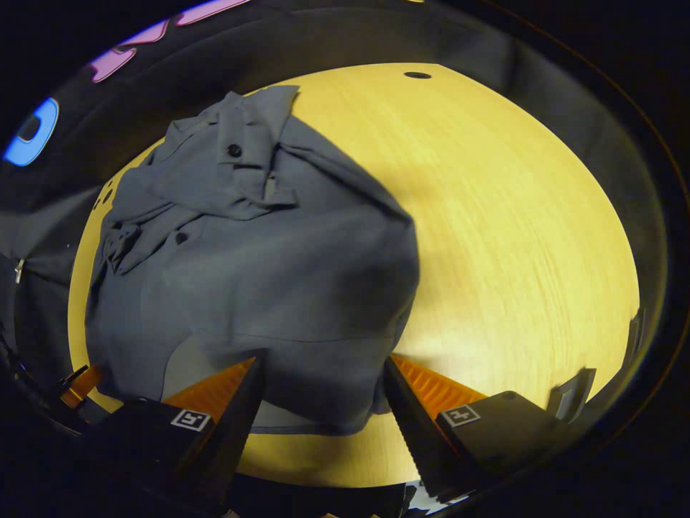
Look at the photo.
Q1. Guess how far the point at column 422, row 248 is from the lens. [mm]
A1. 171 mm

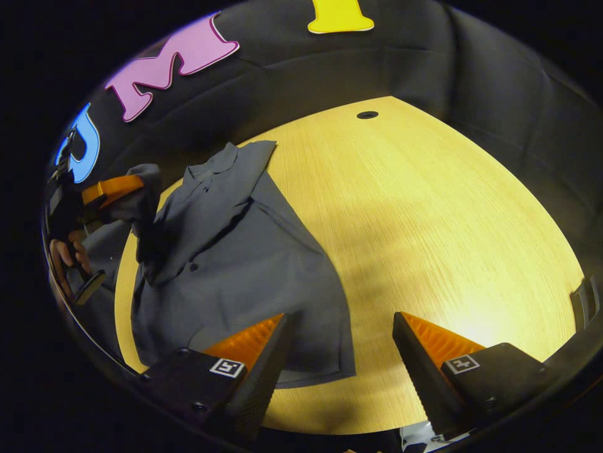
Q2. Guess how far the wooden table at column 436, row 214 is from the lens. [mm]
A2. 204 mm

